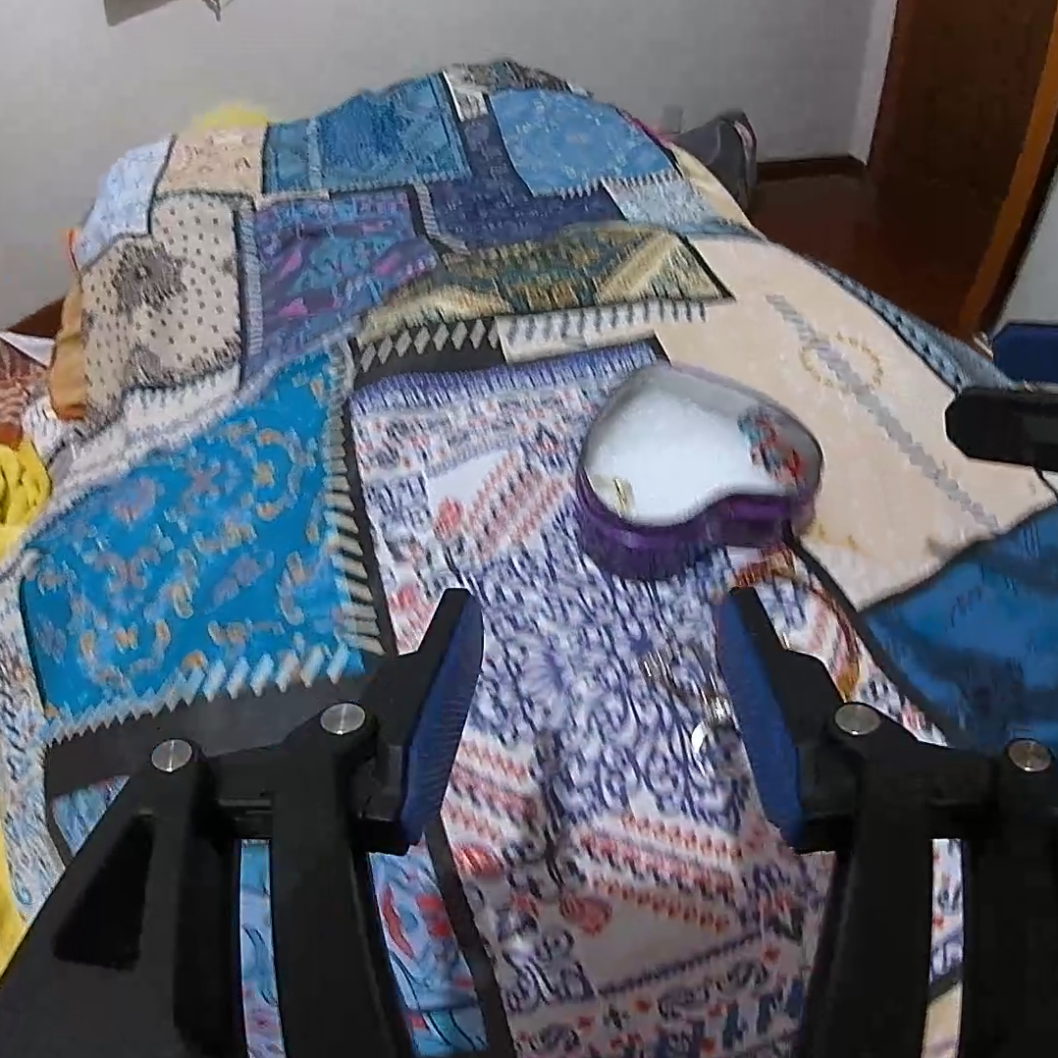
To blur out the purple heart-shaped jewelry box at <699, 477> for privacy, which half of the image can stay sharp, right or left? Left
Looking at a transparency of this image from the side where it reads correctly, is the brown door at <982, 46> to the left or right? Right
Turn this picture through a full turn: is the purple heart-shaped jewelry box at <699, 477> then on the left or right of it? Right
